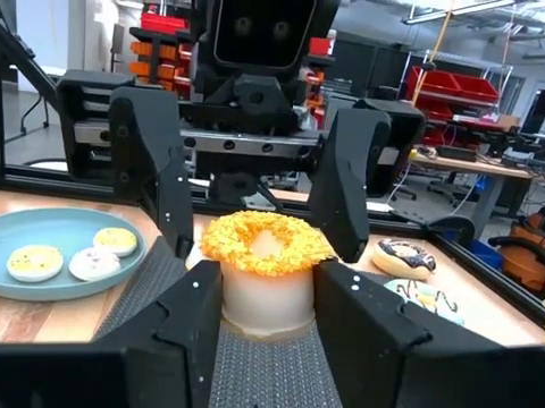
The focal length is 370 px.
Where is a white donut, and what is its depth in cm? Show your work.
Location: (94, 265)
Edges: (69, 264), (119, 264)
Size in the image = 119 - 69 = 50 px
True size ≈ 4.7 cm
Distance = focal length × true size / size in the image = 370 × 4.7 / 50 = 34.8 cm
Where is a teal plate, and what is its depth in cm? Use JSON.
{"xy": [64, 228], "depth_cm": 45.3}
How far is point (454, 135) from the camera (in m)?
3.611
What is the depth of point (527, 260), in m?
2.302
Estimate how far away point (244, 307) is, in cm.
9.5
